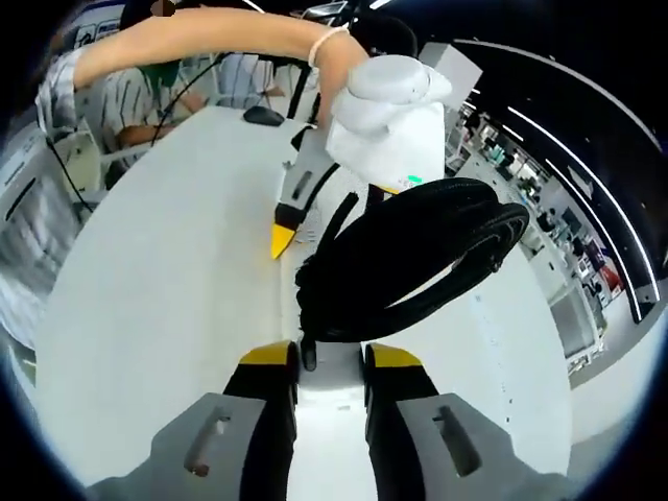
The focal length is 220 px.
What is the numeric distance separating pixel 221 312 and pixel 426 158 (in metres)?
0.195

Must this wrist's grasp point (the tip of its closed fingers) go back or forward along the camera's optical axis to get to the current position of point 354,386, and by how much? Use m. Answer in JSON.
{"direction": "back", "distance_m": 0.034}

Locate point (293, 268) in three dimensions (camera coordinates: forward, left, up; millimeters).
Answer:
(209, 37, -18)

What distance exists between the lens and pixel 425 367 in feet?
0.690

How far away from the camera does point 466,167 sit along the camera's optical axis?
7.428 ft

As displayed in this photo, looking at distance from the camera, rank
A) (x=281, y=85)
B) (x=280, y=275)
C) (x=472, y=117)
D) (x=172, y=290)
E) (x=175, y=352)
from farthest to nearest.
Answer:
(x=472, y=117) → (x=281, y=85) → (x=280, y=275) → (x=172, y=290) → (x=175, y=352)

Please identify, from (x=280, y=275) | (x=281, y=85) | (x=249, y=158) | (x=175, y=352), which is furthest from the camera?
(x=281, y=85)

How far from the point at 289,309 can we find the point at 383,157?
14.9 cm

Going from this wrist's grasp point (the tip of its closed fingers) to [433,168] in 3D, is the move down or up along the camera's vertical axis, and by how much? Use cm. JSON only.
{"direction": "up", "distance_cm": 10.0}

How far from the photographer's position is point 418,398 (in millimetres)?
63

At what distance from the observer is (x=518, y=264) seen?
1.814 feet

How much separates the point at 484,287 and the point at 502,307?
2.74 inches

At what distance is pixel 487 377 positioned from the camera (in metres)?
0.228

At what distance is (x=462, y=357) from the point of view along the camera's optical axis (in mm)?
237

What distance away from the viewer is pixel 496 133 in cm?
314.6

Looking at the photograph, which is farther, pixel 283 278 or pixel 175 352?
pixel 283 278

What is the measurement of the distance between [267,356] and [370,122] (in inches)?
4.81

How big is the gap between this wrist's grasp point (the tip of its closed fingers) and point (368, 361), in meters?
0.036

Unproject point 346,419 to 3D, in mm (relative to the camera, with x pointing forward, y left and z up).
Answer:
(151, -12, -148)

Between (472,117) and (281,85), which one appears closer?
(281,85)

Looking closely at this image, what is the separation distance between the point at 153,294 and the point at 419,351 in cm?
28.5

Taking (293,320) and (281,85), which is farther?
(281,85)

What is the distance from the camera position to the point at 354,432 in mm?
144

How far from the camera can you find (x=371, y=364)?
90 millimetres

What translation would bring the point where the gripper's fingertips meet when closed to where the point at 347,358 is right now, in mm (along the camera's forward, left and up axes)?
(-26, 4, 1)

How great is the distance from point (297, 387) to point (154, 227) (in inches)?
9.02

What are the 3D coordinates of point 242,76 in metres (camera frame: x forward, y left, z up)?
(0.848, 0.491, 0.945)
